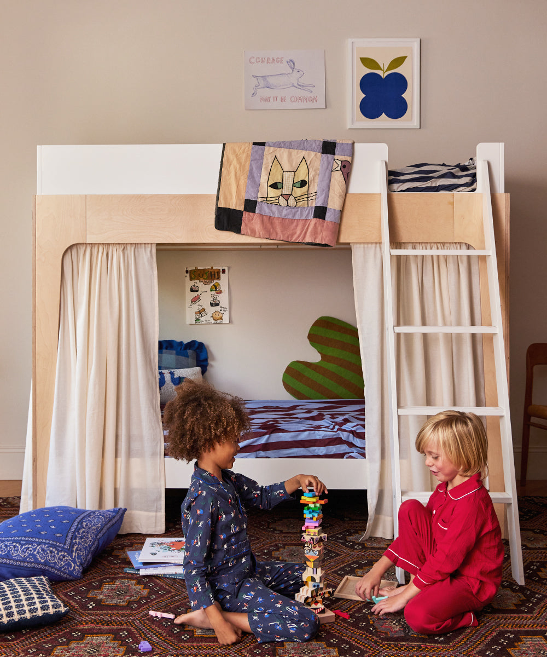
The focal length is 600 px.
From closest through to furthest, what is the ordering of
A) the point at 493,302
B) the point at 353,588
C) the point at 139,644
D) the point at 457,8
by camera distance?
1. the point at 139,644
2. the point at 353,588
3. the point at 493,302
4. the point at 457,8

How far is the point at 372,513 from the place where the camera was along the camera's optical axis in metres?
2.58

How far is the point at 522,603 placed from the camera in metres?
2.01

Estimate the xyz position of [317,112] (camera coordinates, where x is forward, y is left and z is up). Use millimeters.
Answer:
(3734, -274, 1341)

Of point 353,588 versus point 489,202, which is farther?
point 489,202

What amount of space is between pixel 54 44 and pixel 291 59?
148cm

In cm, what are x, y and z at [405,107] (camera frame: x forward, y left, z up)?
(372, -82, 137)

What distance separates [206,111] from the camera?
147 inches

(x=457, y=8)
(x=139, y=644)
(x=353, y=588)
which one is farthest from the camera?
(x=457, y=8)

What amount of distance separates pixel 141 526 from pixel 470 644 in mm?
1482

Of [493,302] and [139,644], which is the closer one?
[139,644]

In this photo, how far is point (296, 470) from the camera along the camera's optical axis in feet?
8.84

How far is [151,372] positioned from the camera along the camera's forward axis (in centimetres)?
271

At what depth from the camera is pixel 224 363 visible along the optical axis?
3.90 m

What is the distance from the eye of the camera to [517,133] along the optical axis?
3.71m

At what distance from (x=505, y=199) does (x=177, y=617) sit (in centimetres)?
209

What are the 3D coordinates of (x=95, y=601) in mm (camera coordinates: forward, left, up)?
(2014, 597, -915)

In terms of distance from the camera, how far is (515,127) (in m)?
3.71

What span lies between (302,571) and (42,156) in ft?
6.69

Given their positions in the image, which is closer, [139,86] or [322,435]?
[322,435]

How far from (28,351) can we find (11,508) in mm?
1057

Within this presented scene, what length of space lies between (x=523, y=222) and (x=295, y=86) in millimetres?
1643

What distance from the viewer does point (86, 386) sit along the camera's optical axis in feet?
8.71
